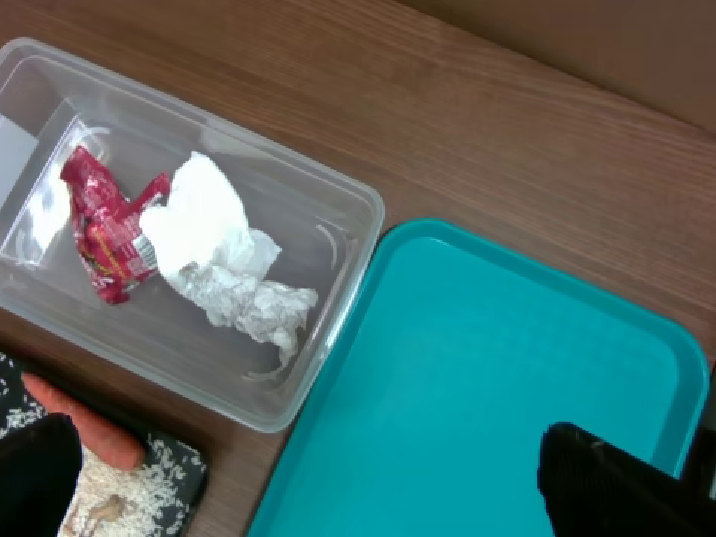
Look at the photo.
Along the direction of approach, how far does the carrot lie ahead of the tips? Reply in plain English.
Answer:
Along the gripper's pointing direction, the carrot lies ahead of the fingertips by 220 millimeters.
Along the direction of approach, how far does the red wrapper lie ahead of the tips? Reply in plain English.
Answer:
Along the gripper's pointing direction, the red wrapper lies ahead of the fingertips by 303 millimeters.
Estimate how far the red wrapper sits to the left or right of the gripper tips. Reply in plain English.
Answer:
The sideways correction needed to align the end effector with the red wrapper is 165 millimeters to the left.
The carrot is the target. How far do I shift sideways and vertically to align? Reply in plain English.
Answer:
For a straight-on approach to the carrot, shift the end effector 163 millimeters to the left and 230 millimeters down.
